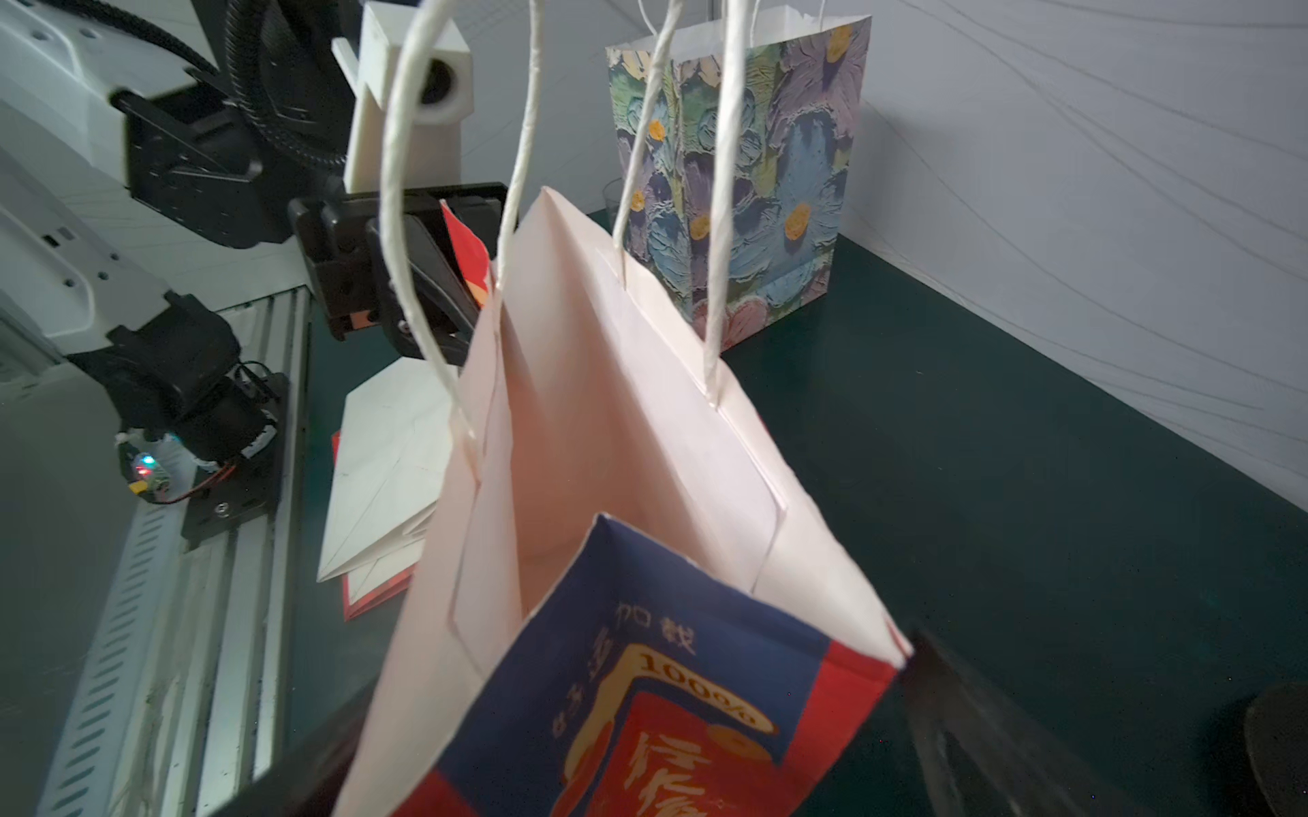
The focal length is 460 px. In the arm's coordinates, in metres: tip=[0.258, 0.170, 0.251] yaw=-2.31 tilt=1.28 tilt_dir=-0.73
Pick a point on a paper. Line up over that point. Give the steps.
Paper: pixel (392, 455)
Going straight down, the gripper lands at: (673, 660)
Error right in the image: about -0.259 m
Error up in the image: about 0.232 m
Image right, in the arm's axes = (cos(yaw), sin(yaw)) = (cos(-2.31), sin(-2.31)) = (-0.674, -0.739)
Image up, in the arm's axes = (-sin(yaw), cos(yaw)) = (0.739, -0.674)
Move = error right * image right + error up * image up = -0.259 * (-0.674, -0.739) + 0.232 * (0.739, -0.674) = (0.346, 0.035) m
Target = tip + move = (0.258, 0.170) + (0.346, 0.035) = (0.604, 0.205) m
Distance to move = sqrt(0.346^2 + 0.035^2) = 0.348 m
Lined up before the move (within 0.02 m)? 0.348 >= 0.02, so no
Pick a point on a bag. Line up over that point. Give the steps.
Bag: pixel (806, 63)
Going straight down, the gripper lands at: (673, 660)
Error right in the image: about 0.110 m
Error up in the image: about 0.427 m
Image right, in the arm's axes = (cos(yaw), sin(yaw)) = (cos(-2.31), sin(-2.31)) = (-0.674, -0.739)
Image up, in the arm's axes = (-sin(yaw), cos(yaw)) = (0.739, -0.674)
Move = error right * image right + error up * image up = 0.110 * (-0.674, -0.739) + 0.427 * (0.739, -0.674) = (0.241, -0.369) m
Target = tip + move = (0.258, 0.170) + (0.241, -0.369) = (0.499, -0.199) m
Distance to move = sqrt(0.241^2 + (-0.369)^2) = 0.441 m
Lined up before the move (within 0.02 m)? 0.441 >= 0.02, so no
